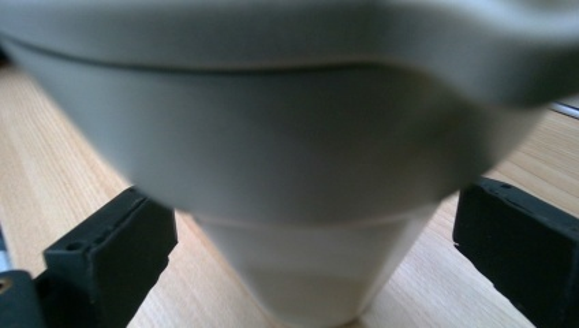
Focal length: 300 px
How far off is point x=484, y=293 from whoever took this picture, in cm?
13.3 cm.
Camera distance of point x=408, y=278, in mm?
140 mm.
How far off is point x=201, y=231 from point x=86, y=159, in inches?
4.4 in.
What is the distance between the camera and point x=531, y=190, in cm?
16.6 cm.
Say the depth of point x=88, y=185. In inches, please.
7.6 in.
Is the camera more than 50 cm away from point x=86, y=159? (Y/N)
N.
